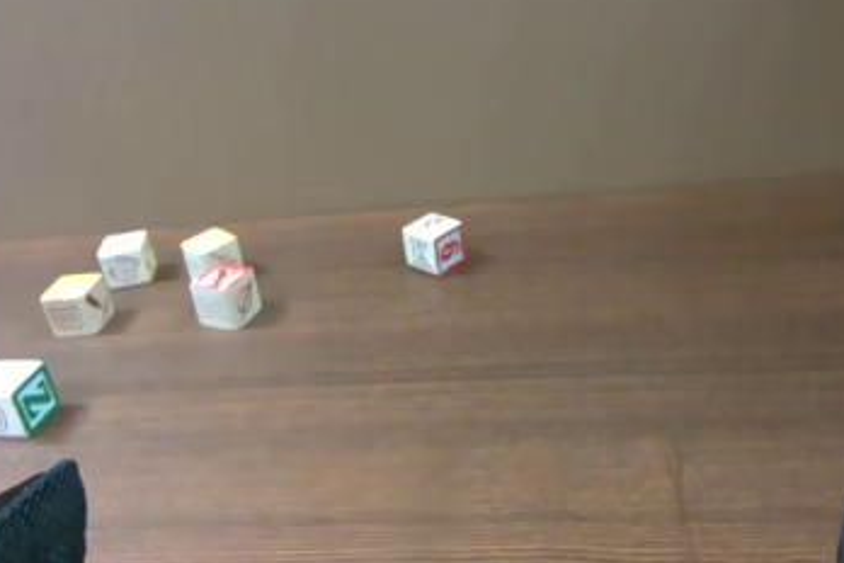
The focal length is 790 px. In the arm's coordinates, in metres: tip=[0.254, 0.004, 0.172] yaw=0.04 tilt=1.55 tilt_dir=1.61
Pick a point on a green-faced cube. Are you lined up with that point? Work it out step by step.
Green-faced cube: pixel (10, 394)
Where the gripper would land if lowered straight down: below the picture
Gap right in the picture ≈ -0.254 m
Gap up in the picture ≈ 0.257 m
Picture right, in the arm's axes = (cos(yaw), sin(yaw)) = (cos(0.04), sin(0.04)) = (0.999, 0.040)
Picture up, in the arm's axes = (-sin(yaw), cos(yaw)) = (-0.040, 0.999)
Move = gap right × picture right + gap up × picture up = -0.254 × (0.999, 0.040) + 0.257 × (-0.040, 0.999) = (-0.264, 0.247) m
New position = tip + move = (0.254, 0.004) + (-0.264, 0.247) = (-0.010, 0.251) m
Length of the move = √((-0.264)² + 0.247²) = 0.362 m
Lined up (within 0.02 m)? 0.362 ≥ 0.02, so no
